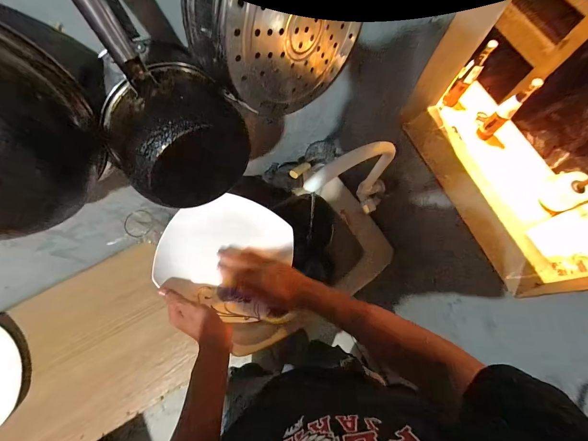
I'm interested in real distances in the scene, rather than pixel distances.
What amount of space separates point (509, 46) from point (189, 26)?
6.881 ft

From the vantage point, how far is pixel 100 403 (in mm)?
648

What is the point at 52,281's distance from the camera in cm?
69.7

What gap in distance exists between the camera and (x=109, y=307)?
85.5 centimetres

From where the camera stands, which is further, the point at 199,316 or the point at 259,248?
the point at 259,248

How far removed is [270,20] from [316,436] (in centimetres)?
44.9

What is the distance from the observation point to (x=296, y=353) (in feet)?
4.415

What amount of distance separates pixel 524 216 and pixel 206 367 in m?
1.216

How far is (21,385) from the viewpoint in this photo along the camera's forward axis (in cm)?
63.9

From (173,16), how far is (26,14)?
0.148 m

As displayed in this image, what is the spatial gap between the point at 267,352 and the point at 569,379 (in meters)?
1.224

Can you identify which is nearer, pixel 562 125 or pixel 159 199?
pixel 159 199

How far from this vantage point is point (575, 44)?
132.4cm

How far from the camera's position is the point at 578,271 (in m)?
0.639

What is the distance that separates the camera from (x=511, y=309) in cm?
52.5

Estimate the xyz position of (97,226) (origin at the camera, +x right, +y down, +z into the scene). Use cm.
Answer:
(-44.8, 1.3, 62.7)

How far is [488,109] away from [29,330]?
1727 mm

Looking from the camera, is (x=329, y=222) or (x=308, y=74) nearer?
(x=308, y=74)

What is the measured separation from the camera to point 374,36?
1.789ft

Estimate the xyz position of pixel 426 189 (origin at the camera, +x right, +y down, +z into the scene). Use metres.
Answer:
(0.287, -0.067, 0.597)

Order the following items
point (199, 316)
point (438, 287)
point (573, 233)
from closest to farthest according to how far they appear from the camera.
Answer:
point (199, 316)
point (438, 287)
point (573, 233)

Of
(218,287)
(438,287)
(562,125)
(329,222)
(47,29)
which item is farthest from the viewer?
(562,125)

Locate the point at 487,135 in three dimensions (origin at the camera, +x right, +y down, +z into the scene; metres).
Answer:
(0.729, -0.321, 1.040)
